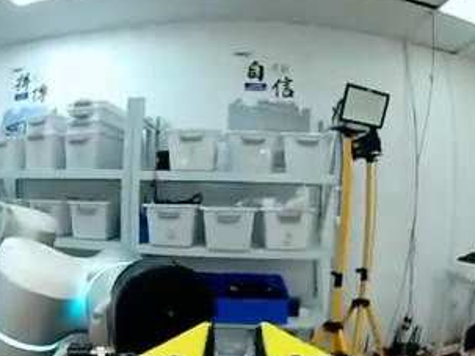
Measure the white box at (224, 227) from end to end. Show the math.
True size ≈ 25.6 cm
Opposite edges: (203, 227), (252, 229)
Size in the image = √((252 - 203)² + (229 - 227)²) = 49 px
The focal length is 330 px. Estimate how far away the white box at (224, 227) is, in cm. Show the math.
Distance = focal length × true size / size in the image = 330 × 25.6 / 49 = 172.4 cm
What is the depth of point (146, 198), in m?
2.008
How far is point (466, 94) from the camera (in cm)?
236.8
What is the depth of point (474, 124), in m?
2.373
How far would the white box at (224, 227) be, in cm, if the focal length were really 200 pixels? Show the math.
Distance = focal length × true size / size in the image = 200 × 25.6 / 49 = 104.5 cm
